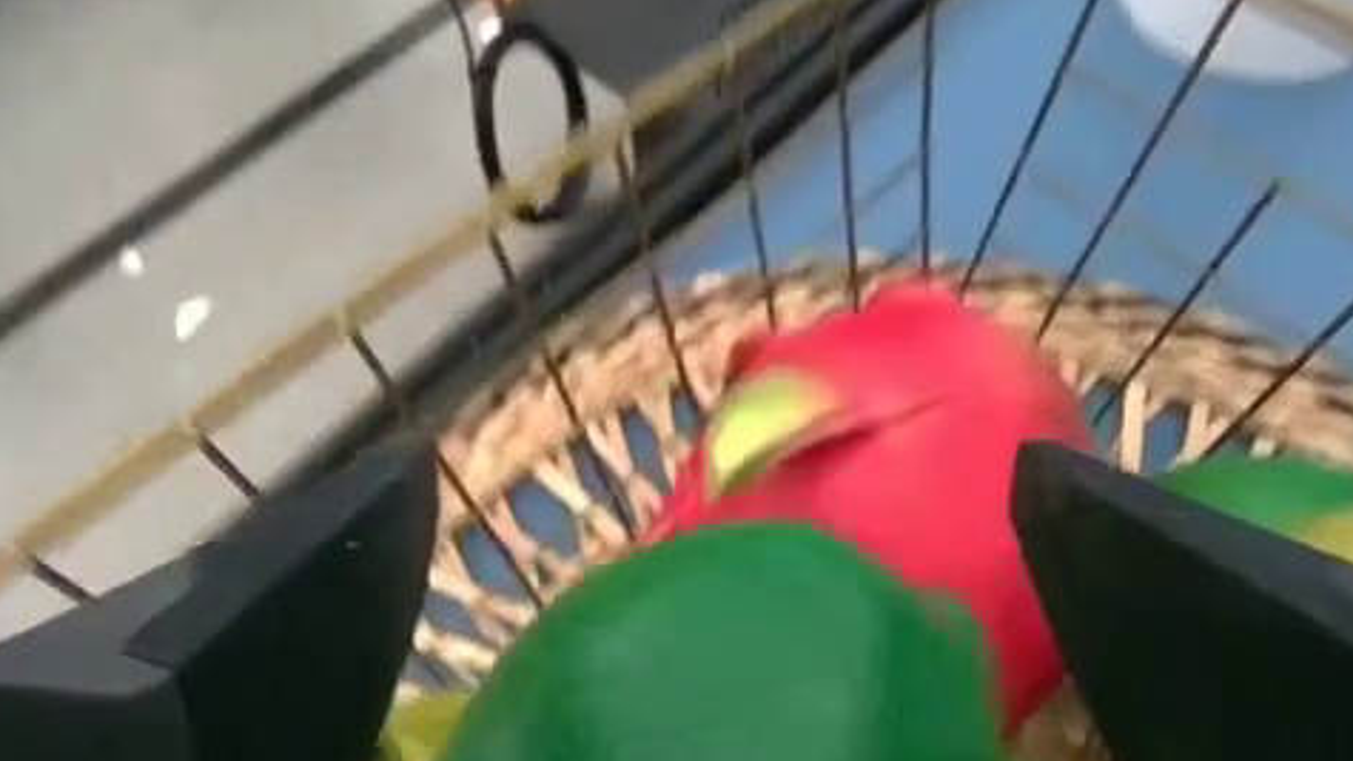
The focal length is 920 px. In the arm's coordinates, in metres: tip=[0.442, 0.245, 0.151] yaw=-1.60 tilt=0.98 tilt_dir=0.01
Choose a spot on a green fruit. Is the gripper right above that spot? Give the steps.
Green fruit: at (719, 665)
Where the gripper would land: (721, 550)
Offset right in the image ≈ -0.001 m
Offset up in the image ≈ -0.016 m
Image right, in the arm's axes = (cos(yaw), sin(yaw)) = (cos(-1.60), sin(-1.60)) = (-0.029, -1.000)
Image up, in the arm's axes = (-sin(yaw), cos(yaw)) = (1.000, -0.029)
Move = offset right × image right + offset up × image up = -0.001 × (-0.029, -1.000) + (-0.016) × (1.000, -0.029) = (-0.016, 0.001) m
New position = tip + move = (0.442, 0.245) + (-0.016, 0.001) = (0.426, 0.246) m
Length of the move = √((-0.016)² + 0.001²) = 0.016 m
Lined up (within 0.02 m)? 0.016 < 0.02, so yes
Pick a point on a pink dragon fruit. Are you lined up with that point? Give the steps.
Pink dragon fruit: at (901, 428)
Where the gripper would land: (721, 550)
Offset right in the image ≈ 0.034 m
Offset up in the image ≈ 0.033 m
Image right, in the arm's axes = (cos(yaw), sin(yaw)) = (cos(-1.60), sin(-1.60)) = (-0.029, -1.000)
Image up, in the arm's axes = (-sin(yaw), cos(yaw)) = (1.000, -0.029)
Move = offset right × image right + offset up × image up = 0.034 × (-0.029, -1.000) + 0.033 × (1.000, -0.029) = (0.032, -0.035) m
New position = tip + move = (0.442, 0.245) + (0.032, -0.035) = (0.474, 0.210) m
Length of the move = √(0.032² + (-0.035)²) = 0.047 m
Lined up (within 0.02 m)? 0.047 ≥ 0.02, so no
